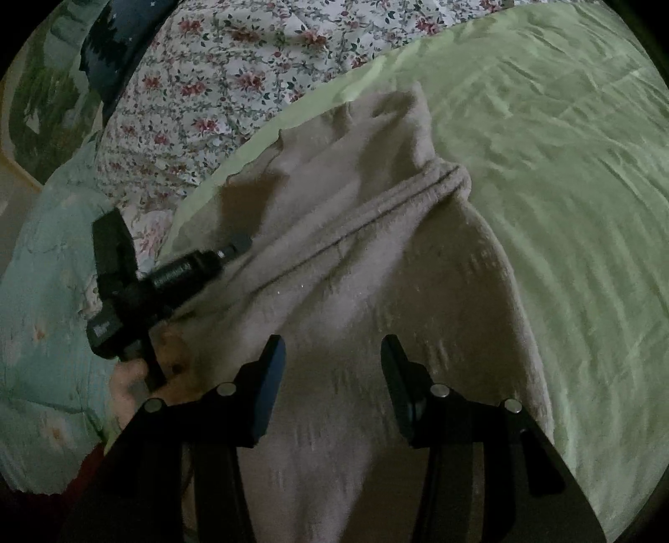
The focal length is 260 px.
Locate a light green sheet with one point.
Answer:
[544,176]

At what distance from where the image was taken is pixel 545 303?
0.090 meters

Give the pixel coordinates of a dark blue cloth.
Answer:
(113, 46)

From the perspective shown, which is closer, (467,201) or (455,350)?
(455,350)

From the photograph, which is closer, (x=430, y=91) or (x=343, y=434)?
(x=343, y=434)

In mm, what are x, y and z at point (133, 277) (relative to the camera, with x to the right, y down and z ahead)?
(-159, 2, 161)

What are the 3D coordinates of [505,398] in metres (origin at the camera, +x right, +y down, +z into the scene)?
(0.073, 0.052, 0.081)

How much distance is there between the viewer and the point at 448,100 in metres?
0.198

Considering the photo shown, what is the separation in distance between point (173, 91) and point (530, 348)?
608 mm

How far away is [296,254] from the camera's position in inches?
8.45

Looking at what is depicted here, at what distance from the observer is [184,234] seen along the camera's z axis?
0.410 m

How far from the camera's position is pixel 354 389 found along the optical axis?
148 millimetres

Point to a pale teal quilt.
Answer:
(38, 293)

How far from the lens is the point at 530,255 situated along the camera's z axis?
0.104 m

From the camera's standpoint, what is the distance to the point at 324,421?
148 mm

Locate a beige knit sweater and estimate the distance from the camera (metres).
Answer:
(368, 267), 0.177 metres

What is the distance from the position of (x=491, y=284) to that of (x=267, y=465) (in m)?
0.194

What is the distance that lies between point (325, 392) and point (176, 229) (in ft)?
1.812

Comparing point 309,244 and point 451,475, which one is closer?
point 451,475

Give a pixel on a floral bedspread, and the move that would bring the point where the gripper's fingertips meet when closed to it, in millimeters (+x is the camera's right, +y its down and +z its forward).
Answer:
[234,84], offset (-183, -393, 228)

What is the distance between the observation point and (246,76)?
347 mm

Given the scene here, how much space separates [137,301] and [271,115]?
0.438 metres
